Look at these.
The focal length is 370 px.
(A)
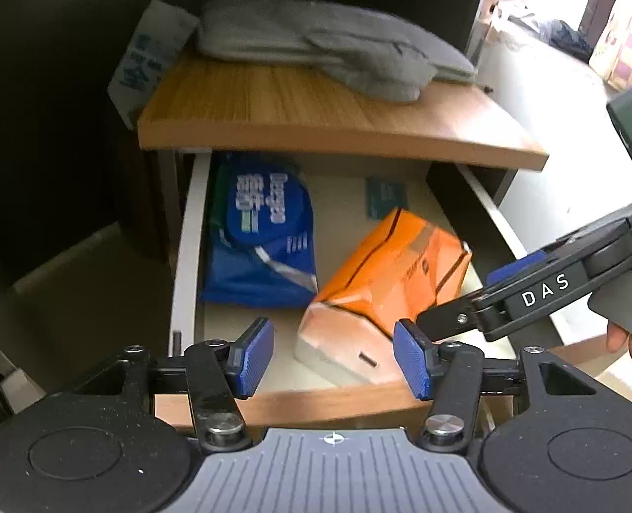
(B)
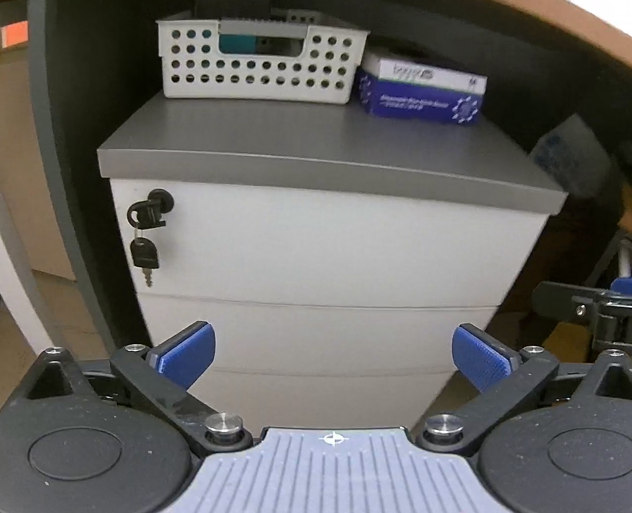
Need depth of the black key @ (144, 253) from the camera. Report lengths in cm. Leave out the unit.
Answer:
28.7
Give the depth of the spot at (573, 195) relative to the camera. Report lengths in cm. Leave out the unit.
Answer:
83.0
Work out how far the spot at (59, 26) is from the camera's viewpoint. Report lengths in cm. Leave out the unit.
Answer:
20.0
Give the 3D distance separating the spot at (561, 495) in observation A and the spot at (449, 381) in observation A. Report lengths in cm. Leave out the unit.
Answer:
4.3
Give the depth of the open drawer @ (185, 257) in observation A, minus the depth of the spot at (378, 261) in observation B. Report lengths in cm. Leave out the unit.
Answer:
-6.2
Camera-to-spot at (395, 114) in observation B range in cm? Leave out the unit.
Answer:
35.7
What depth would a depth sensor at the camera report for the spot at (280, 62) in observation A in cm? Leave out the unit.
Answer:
36.9
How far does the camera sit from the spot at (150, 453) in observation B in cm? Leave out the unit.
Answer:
5.4
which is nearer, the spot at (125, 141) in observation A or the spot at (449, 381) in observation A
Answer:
spot at (449, 381) in observation A
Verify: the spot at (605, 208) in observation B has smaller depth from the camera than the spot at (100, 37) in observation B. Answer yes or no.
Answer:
no
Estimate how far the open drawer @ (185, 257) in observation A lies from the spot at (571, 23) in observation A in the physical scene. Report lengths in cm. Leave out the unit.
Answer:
160.5
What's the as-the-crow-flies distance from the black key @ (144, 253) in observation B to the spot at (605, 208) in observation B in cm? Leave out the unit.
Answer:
71.9
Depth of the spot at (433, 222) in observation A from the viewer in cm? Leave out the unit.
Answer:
45.7
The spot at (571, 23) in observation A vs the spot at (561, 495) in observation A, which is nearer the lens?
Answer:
spot at (561, 495) in observation A
